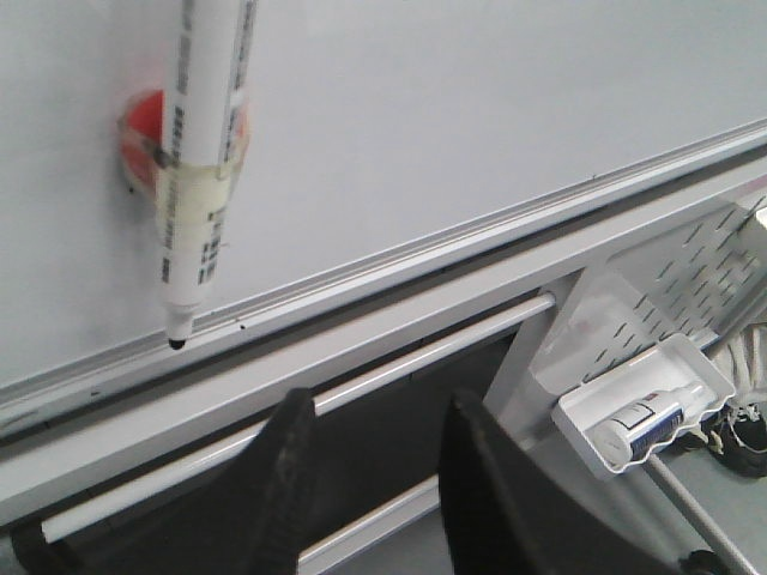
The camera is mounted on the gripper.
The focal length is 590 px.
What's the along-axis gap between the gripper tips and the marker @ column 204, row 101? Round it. 2 centimeters
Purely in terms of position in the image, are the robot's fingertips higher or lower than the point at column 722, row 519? Higher
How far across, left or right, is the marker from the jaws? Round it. Left: 3 centimeters
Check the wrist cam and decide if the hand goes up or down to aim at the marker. Up
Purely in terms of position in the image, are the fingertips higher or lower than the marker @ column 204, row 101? Lower
